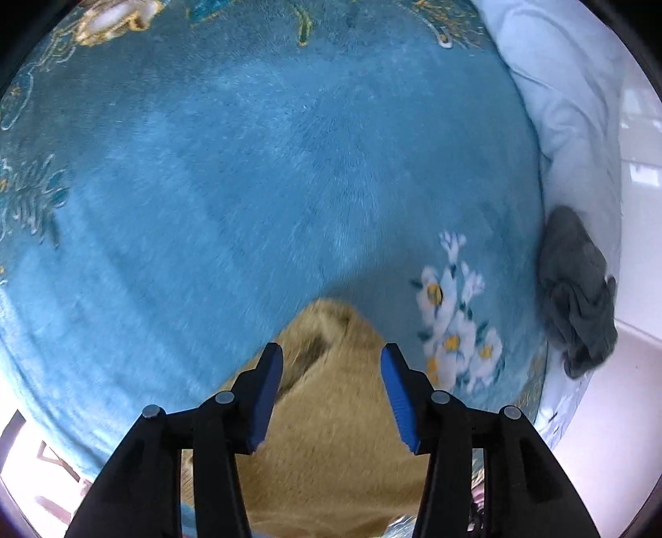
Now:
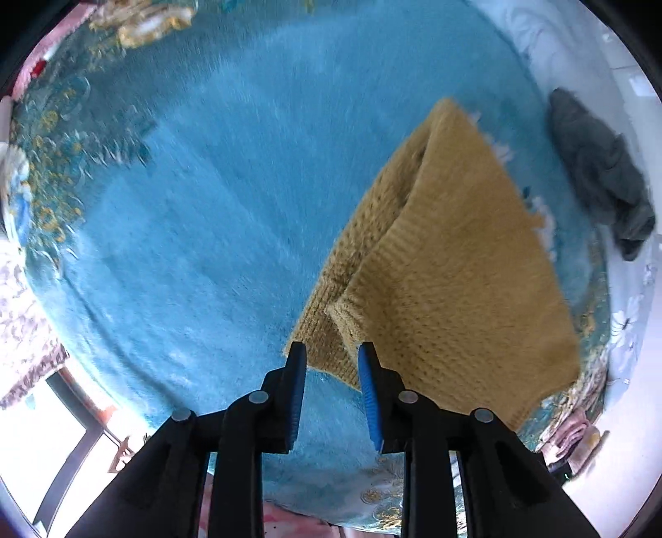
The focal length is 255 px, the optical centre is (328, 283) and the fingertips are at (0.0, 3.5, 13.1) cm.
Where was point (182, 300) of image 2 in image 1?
[100, 399]
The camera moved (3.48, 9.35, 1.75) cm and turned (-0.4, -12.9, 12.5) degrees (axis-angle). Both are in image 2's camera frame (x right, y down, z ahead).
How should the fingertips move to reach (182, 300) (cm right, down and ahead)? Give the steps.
Match in image 1: (100, 399)
Lens distortion: too large to triangulate
Depth by eye: about 17.4 cm
Right of the camera: about -11.3 cm
Down from the camera: about 1.3 cm
Offset = (right, down, depth) - fingertips = (-11.3, 1.3, 17.4) - (0.0, 3.5, 13.1) = (-11.3, -2.2, 4.3) cm
Between the fingers? no
